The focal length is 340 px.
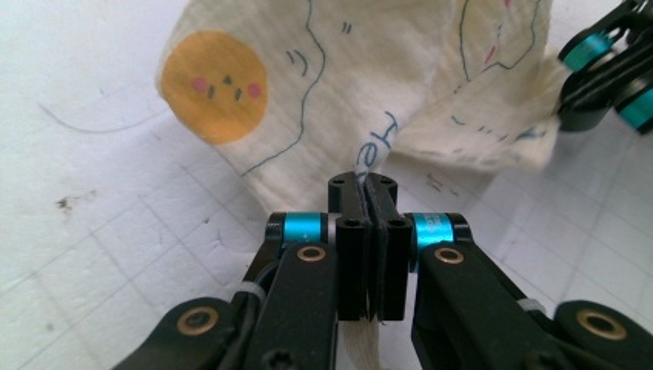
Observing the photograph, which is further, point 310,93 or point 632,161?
point 632,161

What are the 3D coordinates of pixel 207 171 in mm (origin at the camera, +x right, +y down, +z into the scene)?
(-49, -5, 137)

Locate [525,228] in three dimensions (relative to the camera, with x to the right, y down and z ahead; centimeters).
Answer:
(8.4, 1.9, 14.1)

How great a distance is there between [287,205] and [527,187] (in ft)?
0.372

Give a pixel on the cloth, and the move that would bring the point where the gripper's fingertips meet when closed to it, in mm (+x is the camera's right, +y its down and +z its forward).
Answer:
[324,84], offset (-10, -39, -9)

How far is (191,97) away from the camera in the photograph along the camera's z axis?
95 millimetres

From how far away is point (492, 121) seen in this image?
0.526 ft

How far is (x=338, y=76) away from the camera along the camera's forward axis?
0.104 m

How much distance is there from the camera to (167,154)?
139mm

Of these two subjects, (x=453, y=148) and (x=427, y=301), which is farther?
(x=453, y=148)

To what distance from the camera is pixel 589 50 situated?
0.435ft

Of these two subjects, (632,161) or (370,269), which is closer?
(370,269)

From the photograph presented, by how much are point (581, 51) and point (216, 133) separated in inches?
5.73

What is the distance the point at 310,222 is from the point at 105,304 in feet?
0.252

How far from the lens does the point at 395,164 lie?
0.483 feet

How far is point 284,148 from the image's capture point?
0.111 metres

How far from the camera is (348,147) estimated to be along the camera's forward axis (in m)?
0.110

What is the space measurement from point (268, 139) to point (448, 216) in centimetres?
6.0
